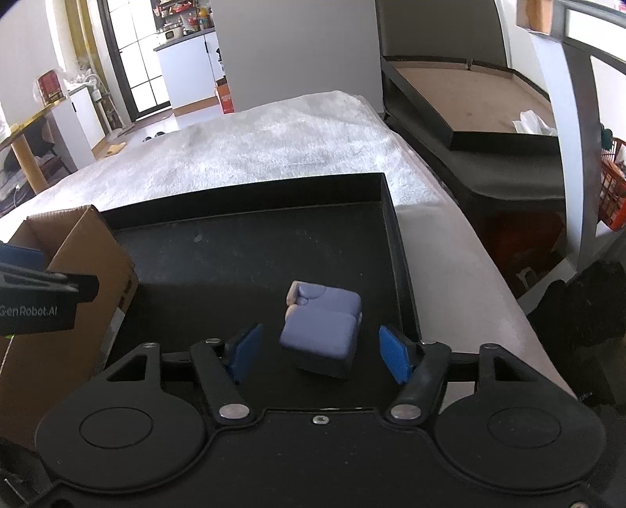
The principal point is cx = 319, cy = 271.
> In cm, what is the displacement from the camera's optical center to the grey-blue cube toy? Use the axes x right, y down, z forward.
(0.1, 3.3, 15.4)
